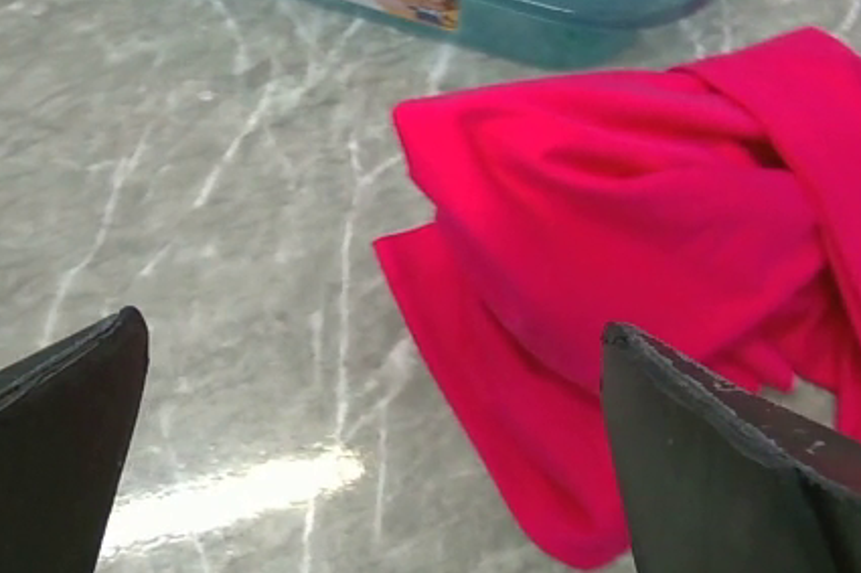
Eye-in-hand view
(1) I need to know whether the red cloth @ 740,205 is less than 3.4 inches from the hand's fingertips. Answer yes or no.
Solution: No.
